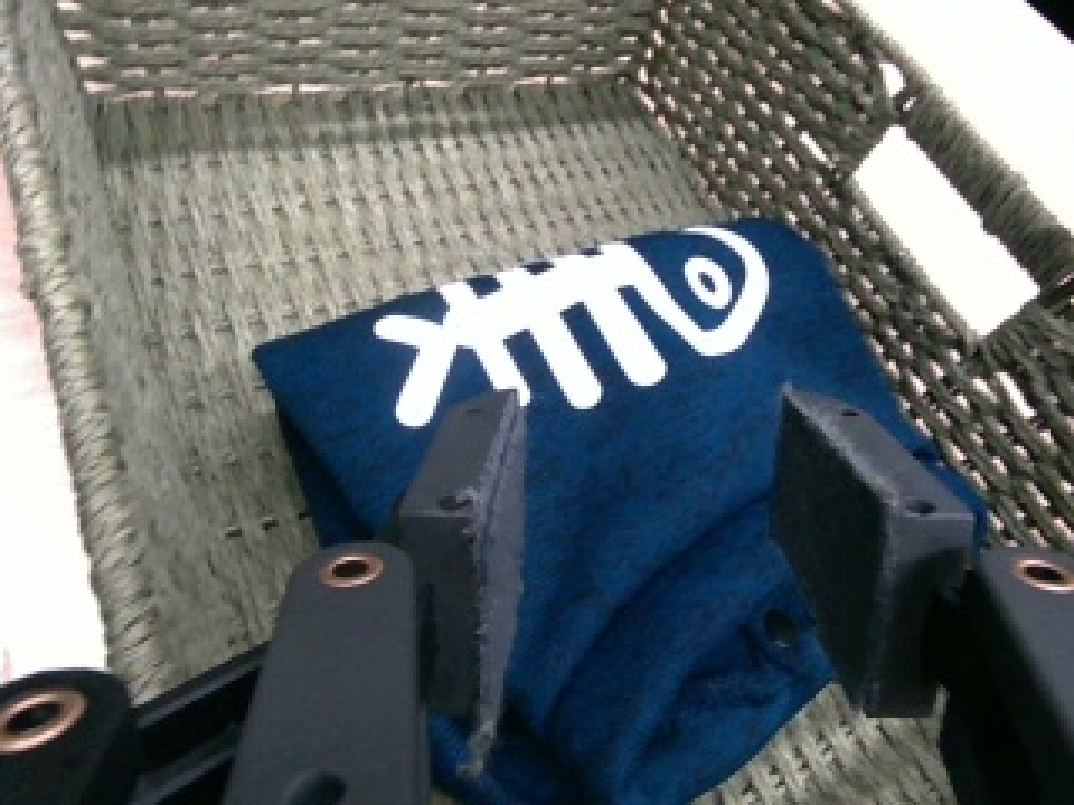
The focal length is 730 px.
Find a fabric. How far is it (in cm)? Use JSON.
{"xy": [649, 337], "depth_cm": 22.4}
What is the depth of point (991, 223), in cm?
23.6
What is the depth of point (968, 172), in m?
0.239
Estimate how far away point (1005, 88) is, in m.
0.541
